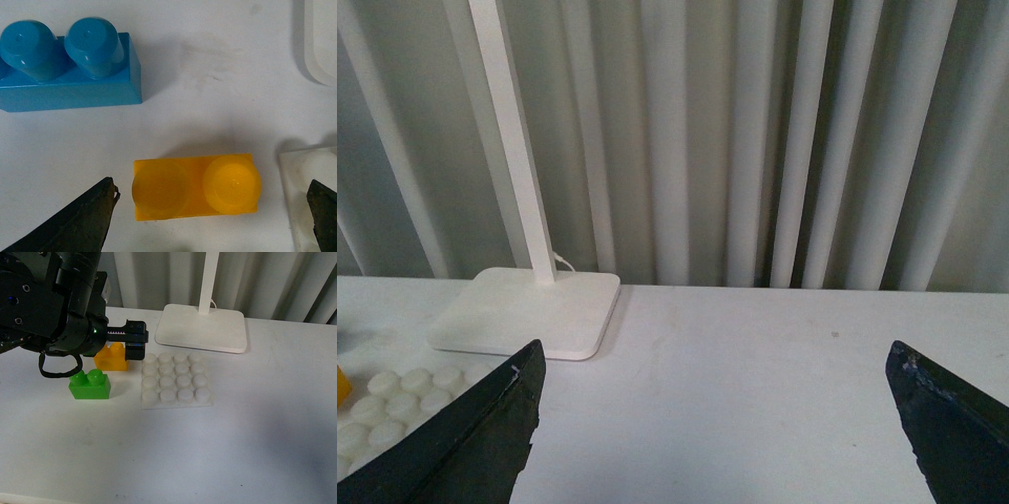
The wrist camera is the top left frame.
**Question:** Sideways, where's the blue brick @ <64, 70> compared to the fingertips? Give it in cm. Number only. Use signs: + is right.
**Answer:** -7.6

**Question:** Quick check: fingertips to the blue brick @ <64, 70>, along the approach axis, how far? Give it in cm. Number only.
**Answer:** 5.0

